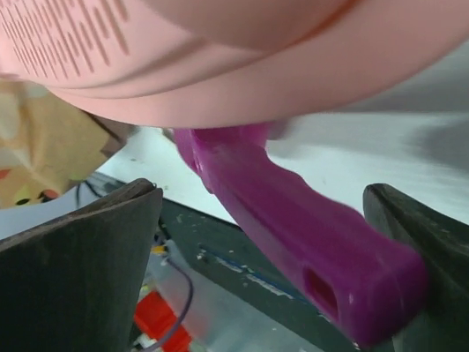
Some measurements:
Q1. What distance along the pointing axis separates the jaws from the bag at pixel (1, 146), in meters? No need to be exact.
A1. 0.11 m

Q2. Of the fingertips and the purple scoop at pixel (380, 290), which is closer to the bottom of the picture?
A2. the purple scoop at pixel (380, 290)

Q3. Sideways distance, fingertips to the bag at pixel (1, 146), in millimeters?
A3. 214 mm to the left

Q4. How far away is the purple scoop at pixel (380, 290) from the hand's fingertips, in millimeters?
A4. 76 mm

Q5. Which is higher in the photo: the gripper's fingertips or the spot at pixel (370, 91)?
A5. the spot at pixel (370, 91)

